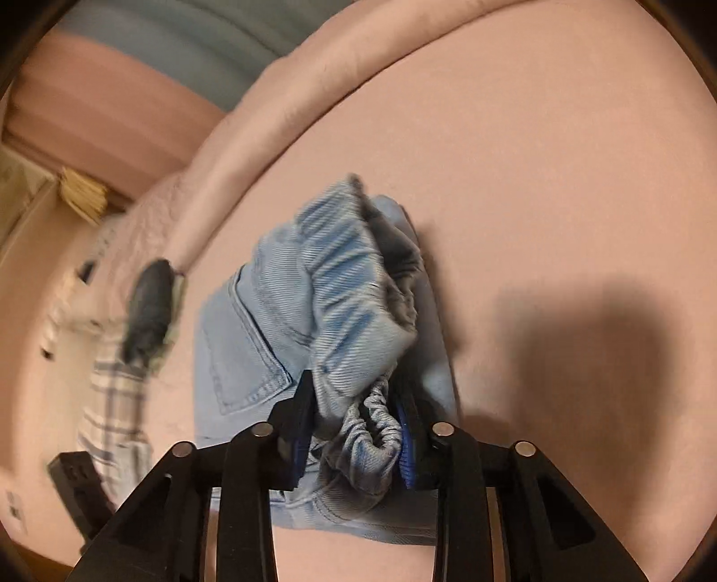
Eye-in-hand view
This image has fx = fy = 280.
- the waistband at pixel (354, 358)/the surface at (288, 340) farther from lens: surface at (288, 340)
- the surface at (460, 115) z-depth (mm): 164
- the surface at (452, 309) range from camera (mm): 122
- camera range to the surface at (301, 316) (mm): 130
